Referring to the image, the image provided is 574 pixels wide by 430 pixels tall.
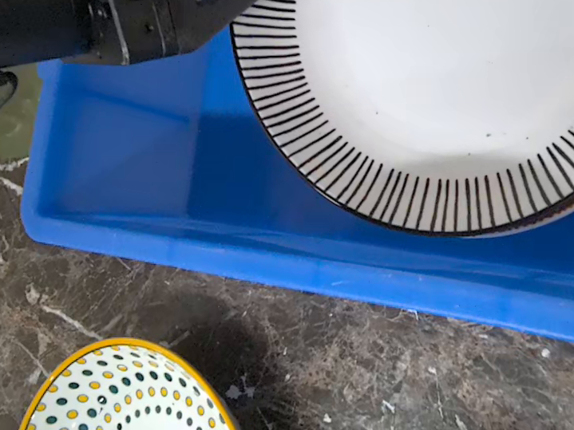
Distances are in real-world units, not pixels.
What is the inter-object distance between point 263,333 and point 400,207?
0.471 feet

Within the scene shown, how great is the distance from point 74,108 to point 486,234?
226 mm

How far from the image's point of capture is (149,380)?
1.271ft

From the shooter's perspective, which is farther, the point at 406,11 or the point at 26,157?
the point at 26,157

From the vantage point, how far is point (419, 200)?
240 millimetres

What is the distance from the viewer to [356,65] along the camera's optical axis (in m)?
0.270

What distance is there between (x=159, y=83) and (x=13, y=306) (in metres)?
0.233

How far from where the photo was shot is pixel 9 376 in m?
0.489

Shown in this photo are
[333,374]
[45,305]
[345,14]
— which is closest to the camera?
[345,14]

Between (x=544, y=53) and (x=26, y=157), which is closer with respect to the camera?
(x=544, y=53)

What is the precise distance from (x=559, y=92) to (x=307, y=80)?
0.125 m

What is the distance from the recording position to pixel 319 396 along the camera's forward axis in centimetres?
32.2

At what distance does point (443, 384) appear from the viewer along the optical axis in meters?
0.275

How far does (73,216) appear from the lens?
12.49 inches

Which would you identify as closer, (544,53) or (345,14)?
(544,53)

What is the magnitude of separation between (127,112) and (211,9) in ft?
0.436

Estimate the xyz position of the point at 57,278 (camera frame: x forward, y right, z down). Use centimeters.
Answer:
(46.6, -16.1, 4.2)

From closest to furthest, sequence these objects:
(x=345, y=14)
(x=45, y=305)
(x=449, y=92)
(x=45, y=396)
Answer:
(x=449, y=92)
(x=345, y=14)
(x=45, y=396)
(x=45, y=305)

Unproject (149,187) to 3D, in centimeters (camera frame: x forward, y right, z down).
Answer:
(36.1, -7.7, -1.7)

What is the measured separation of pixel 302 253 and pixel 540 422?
14.1cm

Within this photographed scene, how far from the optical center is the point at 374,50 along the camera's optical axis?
26.5cm

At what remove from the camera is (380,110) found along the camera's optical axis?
26.4 centimetres

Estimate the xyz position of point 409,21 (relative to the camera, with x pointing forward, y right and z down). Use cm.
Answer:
(25.6, 6.1, -9.1)
